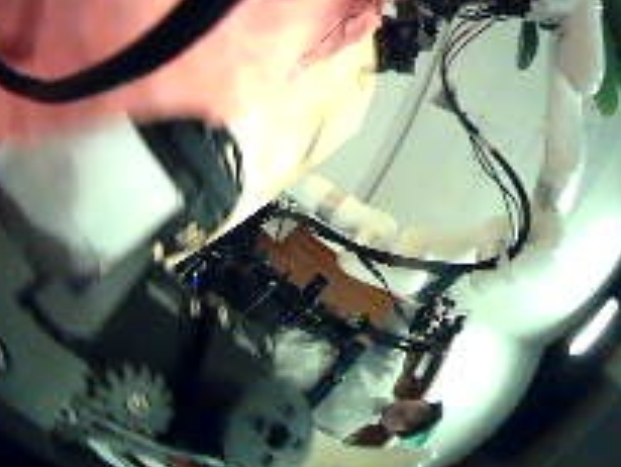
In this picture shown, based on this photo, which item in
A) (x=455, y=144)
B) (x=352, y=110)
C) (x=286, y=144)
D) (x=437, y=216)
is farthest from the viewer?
(x=437, y=216)

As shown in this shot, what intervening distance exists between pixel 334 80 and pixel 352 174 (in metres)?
1.207

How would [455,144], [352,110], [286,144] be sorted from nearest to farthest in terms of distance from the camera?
[286,144] < [352,110] < [455,144]

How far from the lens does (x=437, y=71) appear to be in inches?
34.41

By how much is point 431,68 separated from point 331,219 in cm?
90.7

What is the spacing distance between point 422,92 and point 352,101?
689mm

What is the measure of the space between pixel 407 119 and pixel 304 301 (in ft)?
3.485

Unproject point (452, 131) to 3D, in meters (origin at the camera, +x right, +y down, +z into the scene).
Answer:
(0.753, -0.408, 1.057)

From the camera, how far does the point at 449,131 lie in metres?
1.066

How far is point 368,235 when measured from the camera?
1.972 feet

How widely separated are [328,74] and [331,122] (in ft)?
0.583

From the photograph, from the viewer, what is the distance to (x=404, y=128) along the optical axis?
1174 millimetres

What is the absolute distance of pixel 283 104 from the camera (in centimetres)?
30.0

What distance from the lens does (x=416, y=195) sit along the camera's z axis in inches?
56.51

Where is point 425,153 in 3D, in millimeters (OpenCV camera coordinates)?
(648, -365, 1214)

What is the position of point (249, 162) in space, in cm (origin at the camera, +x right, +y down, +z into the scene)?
(-9.2, -10.4, 34.0)

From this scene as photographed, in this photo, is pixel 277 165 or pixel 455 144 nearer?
pixel 277 165

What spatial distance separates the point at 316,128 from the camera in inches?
18.43

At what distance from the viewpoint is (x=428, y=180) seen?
1321 mm

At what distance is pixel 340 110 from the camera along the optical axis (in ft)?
1.726

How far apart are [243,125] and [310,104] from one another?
0.167 meters

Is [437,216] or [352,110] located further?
[437,216]

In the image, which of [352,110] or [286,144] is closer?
[286,144]
